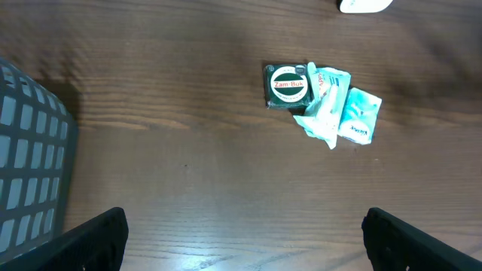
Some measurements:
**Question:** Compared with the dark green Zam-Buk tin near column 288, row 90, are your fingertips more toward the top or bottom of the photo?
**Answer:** Bottom

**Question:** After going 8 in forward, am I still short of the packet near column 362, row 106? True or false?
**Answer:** True

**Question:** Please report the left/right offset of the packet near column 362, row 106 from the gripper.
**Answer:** 7.0 in to the right

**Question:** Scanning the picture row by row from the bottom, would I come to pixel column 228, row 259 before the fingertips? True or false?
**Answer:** True

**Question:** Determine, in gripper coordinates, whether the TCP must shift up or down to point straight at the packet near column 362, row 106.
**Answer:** Down

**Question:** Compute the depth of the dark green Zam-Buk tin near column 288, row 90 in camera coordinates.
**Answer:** About 14.2 in

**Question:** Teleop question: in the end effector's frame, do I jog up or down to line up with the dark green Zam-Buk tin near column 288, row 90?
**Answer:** Down

